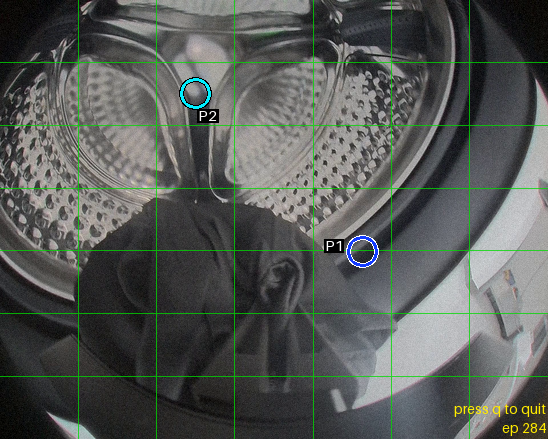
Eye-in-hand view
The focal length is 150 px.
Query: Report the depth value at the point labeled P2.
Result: 13.8 cm
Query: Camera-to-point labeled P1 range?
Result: 11.0 cm
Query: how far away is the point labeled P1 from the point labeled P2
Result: 25.4 cm
